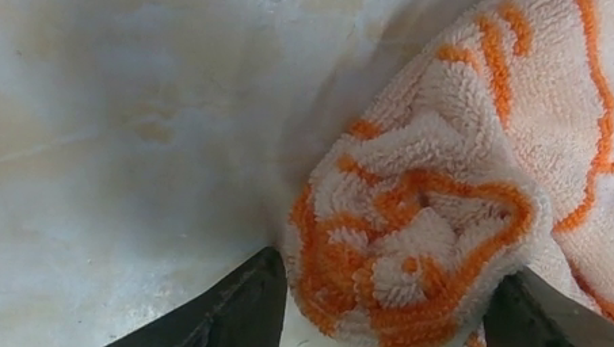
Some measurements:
Is the spot at (x=531, y=210) or the spot at (x=594, y=140) the nearer one?
the spot at (x=531, y=210)
How far is the spot at (x=141, y=297) from me, looking through this camera?
around 14 cm
How far is it from the spot at (x=11, y=167) over to the spot at (x=533, y=96)?
around 11 cm
Distance of the spot at (x=11, y=167) from the lens?
around 11 cm
How far off is the spot at (x=412, y=11) from whoever took this picture?
around 13 cm
